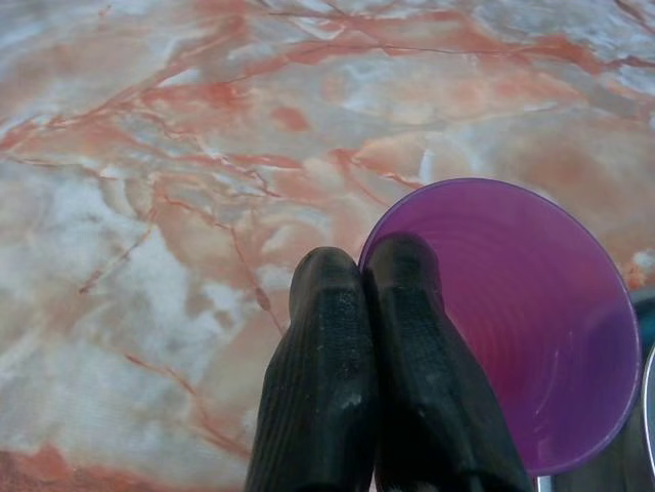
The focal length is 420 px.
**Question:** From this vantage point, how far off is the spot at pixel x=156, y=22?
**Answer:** Approximately 12.8 inches.

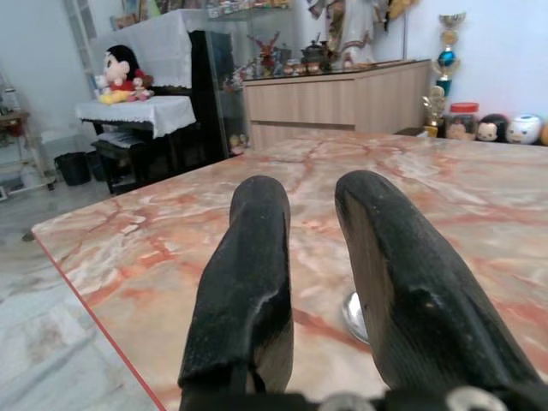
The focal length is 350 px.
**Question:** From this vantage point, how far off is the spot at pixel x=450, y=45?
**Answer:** Approximately 56.0 inches.

